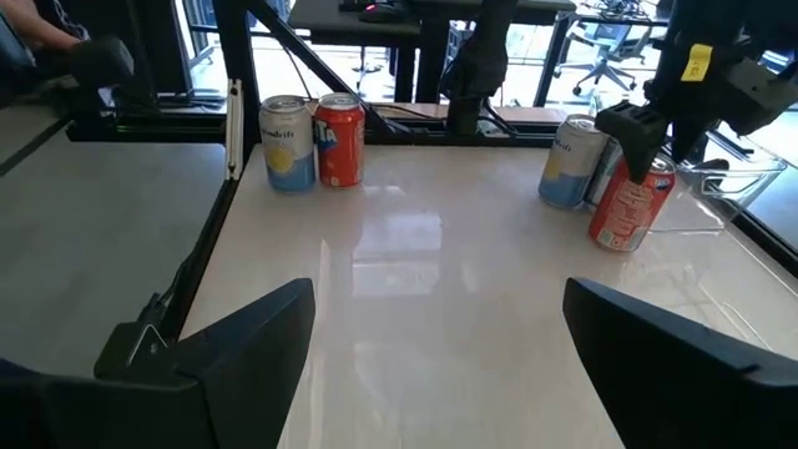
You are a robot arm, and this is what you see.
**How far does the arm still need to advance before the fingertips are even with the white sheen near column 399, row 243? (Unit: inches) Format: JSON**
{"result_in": 14.7}

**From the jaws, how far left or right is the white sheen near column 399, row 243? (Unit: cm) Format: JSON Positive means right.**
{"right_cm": -1.9}

